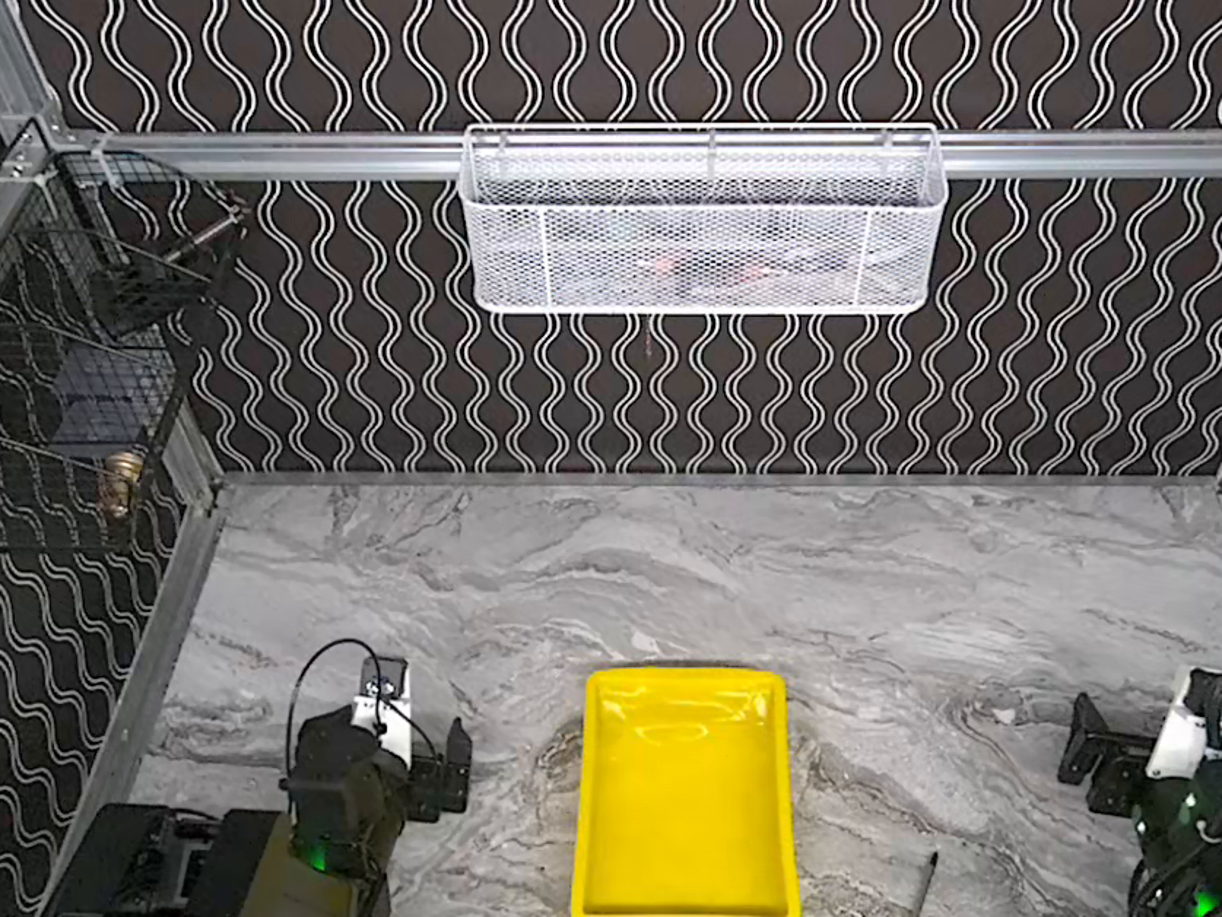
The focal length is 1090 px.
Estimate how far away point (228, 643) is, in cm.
109.5
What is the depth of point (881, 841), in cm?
95.8
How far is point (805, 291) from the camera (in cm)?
92.2
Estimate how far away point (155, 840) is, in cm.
55.8
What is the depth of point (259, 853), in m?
0.525
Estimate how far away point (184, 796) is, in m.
0.990
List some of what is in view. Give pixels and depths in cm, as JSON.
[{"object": "white wire mesh basket", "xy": [691, 197], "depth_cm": 60.6}]
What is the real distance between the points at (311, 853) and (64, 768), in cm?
39.2
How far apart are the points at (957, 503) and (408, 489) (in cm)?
61.4
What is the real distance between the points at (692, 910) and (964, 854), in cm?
24.7
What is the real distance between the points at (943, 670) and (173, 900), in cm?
74.1
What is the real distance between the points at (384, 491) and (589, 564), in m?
0.257
